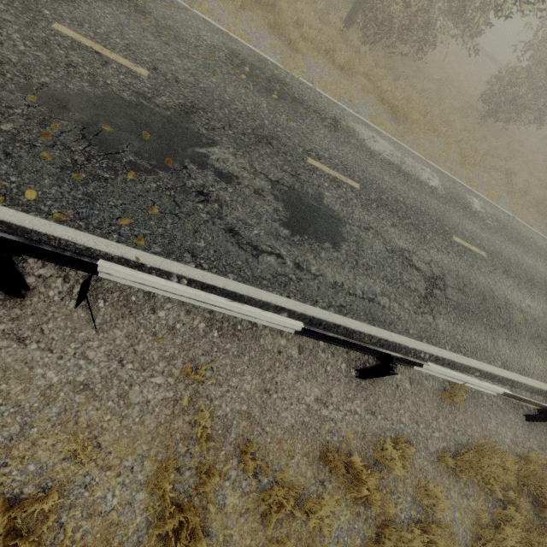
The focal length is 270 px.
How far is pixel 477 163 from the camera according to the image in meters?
12.4

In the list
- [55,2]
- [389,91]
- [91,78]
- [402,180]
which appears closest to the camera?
[91,78]

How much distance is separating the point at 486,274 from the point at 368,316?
205 inches

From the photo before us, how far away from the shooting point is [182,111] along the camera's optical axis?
16.9 ft

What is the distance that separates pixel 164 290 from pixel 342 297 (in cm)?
325

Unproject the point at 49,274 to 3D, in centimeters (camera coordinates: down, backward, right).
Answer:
(2, -334, -273)

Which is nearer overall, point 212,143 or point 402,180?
point 212,143

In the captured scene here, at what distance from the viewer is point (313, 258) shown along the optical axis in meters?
5.18

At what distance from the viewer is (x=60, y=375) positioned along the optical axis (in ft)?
9.89

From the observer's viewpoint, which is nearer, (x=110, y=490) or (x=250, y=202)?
(x=110, y=490)

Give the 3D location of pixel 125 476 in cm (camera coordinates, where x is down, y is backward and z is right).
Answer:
(216, -291, -158)

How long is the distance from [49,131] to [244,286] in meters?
3.53

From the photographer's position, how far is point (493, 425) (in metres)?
5.83

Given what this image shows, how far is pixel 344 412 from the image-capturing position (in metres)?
4.38

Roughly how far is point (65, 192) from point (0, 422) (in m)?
2.73

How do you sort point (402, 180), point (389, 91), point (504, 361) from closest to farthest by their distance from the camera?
point (504, 361) → point (402, 180) → point (389, 91)

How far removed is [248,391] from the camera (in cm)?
385

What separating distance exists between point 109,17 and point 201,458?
7877mm

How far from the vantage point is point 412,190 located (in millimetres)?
8109

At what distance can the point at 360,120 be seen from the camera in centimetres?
876

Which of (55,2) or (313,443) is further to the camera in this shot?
(55,2)

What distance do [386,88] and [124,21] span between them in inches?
374

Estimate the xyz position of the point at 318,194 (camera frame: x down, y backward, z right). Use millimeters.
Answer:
(-1729, -5980, 981)
